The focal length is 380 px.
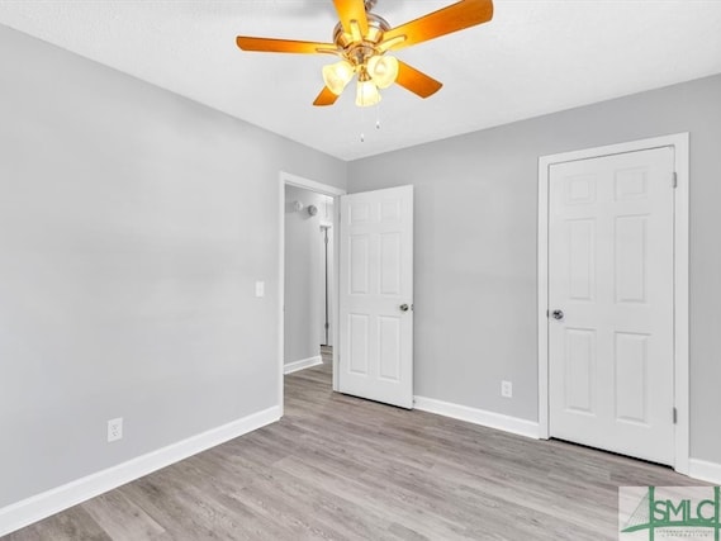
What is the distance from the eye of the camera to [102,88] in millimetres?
2110

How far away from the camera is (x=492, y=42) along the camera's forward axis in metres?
1.99

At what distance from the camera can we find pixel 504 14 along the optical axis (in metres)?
1.78

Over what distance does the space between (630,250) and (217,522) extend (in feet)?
9.75

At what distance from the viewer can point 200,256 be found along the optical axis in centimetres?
262

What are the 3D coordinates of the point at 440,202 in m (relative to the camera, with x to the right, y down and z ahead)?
(0.71, -0.61, 3.41)

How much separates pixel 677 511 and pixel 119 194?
355 centimetres

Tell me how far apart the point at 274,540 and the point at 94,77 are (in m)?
2.63

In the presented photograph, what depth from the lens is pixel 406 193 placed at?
3.48m

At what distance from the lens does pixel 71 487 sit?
1.95 metres

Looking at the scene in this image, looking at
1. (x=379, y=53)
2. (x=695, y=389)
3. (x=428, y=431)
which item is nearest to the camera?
(x=379, y=53)

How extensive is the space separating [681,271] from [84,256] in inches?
140

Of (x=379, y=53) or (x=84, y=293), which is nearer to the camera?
(x=379, y=53)

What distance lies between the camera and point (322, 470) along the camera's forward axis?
7.76 feet

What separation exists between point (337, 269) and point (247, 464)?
6.63ft

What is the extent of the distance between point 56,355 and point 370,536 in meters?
1.85

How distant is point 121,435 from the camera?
2172mm

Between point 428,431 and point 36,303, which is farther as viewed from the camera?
point 428,431

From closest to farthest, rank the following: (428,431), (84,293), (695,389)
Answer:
(84,293)
(695,389)
(428,431)

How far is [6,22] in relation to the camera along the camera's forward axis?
174cm

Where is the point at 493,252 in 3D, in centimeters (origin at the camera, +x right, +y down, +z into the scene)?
(109, -15, 314)

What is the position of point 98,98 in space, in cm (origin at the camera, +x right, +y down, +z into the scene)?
(-151, -99, 209)
